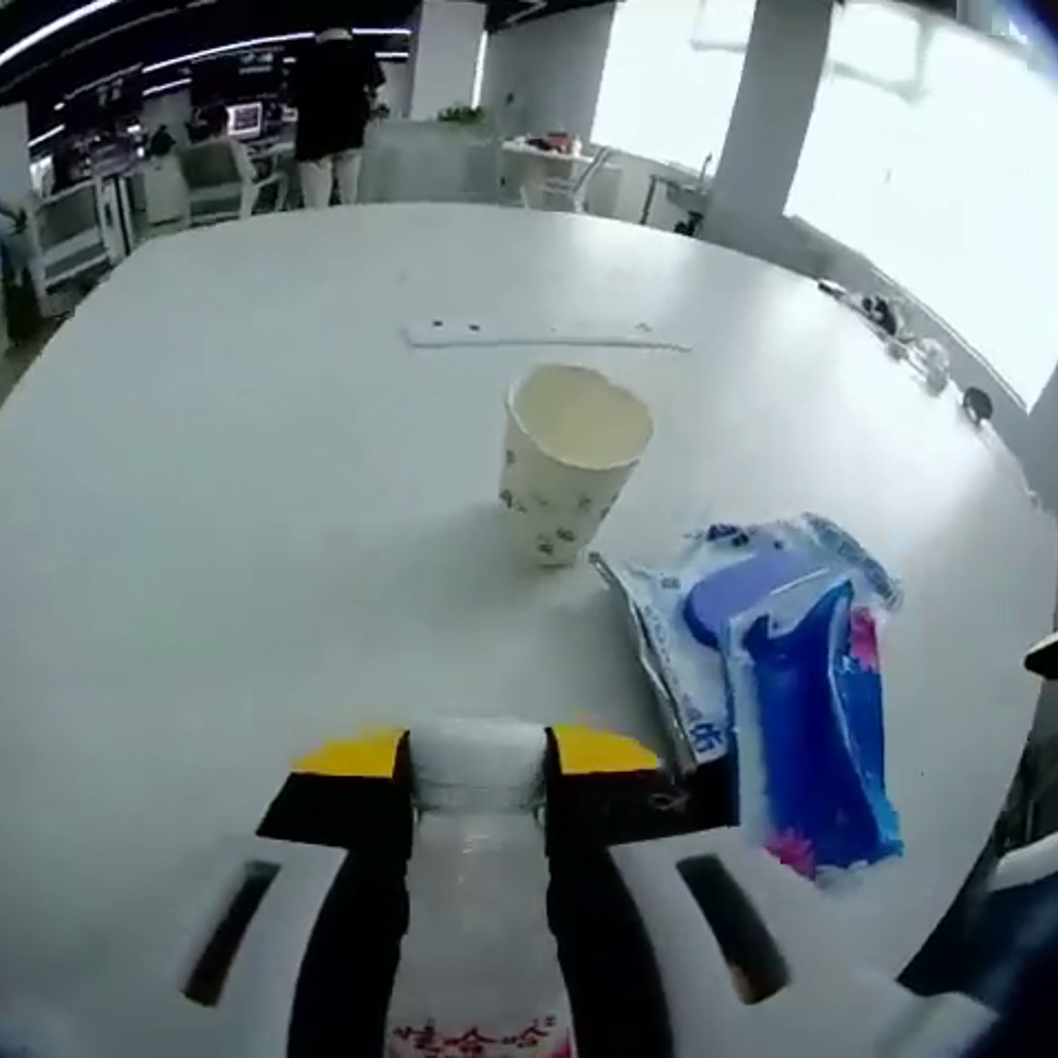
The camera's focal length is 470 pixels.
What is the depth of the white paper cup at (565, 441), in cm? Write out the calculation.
Real span ≈ 9.1 cm
Opposite edges: (513, 534), (603, 375)
Span in pixels = √((603 - 513)² + (534 - 375)²) = 183 px
Depth = focal length · real span / span in pixels = 470 · 9.1 / 183 = 23.4 cm
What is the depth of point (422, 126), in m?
1.08
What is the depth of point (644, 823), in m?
0.07
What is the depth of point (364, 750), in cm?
9.5
